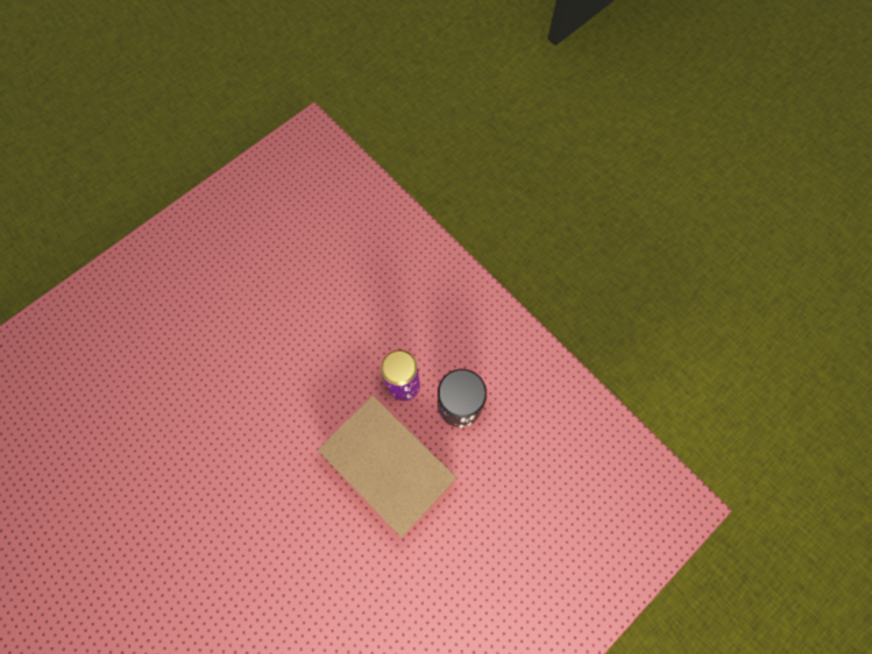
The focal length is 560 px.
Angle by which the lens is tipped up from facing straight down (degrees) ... 18
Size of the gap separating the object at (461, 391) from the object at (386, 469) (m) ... 0.05
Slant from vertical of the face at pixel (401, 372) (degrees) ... 89
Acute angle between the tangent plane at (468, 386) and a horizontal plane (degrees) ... 0
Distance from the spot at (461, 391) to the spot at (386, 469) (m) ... 0.16
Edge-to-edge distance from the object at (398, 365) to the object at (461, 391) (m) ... 0.03
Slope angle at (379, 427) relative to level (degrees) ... 0
